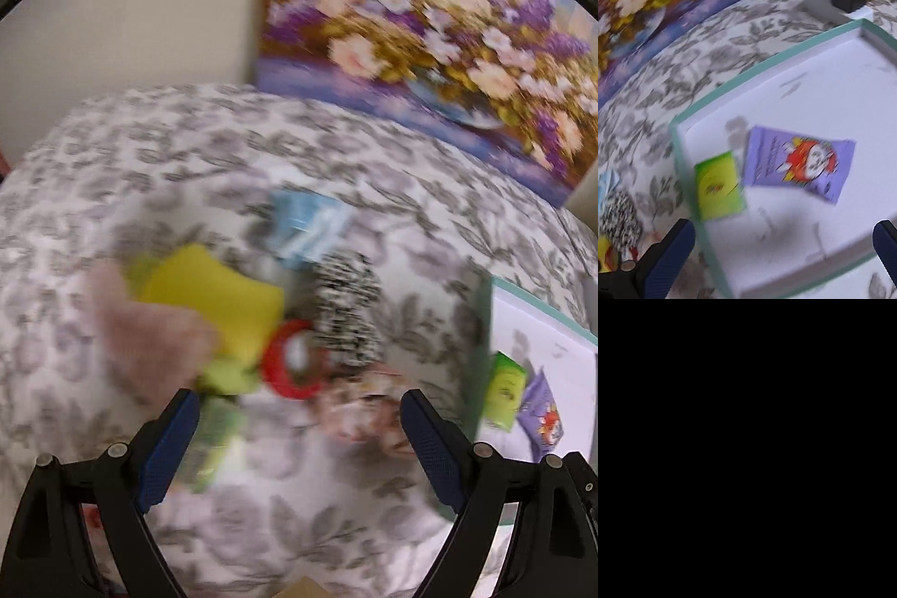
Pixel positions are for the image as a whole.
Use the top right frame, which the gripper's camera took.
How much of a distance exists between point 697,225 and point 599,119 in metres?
0.436

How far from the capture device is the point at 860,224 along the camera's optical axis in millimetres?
163

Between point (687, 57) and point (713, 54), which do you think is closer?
point (713, 54)

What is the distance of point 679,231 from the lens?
0.095 m

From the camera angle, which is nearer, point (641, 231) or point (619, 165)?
point (641, 231)

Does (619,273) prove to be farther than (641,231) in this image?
No

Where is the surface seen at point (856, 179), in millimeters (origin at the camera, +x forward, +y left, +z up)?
(179, -101, -28)

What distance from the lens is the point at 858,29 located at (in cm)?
22.8

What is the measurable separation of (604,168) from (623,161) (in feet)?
0.233

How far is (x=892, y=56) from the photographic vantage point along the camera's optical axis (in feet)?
0.668

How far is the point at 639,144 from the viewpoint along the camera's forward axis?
326mm

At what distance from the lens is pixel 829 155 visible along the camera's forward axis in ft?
0.594

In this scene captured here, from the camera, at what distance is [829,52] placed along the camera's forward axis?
246mm

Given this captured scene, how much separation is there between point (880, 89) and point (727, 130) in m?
0.188

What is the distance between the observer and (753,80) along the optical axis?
0.847ft

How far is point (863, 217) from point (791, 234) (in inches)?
2.71

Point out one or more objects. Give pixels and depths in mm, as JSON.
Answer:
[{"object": "green packet", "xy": [719, 188], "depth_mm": 205}, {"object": "purple packet", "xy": [799, 167], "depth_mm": 185}]

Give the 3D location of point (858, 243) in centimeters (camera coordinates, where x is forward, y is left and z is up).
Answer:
(15.8, -9.6, -8.4)
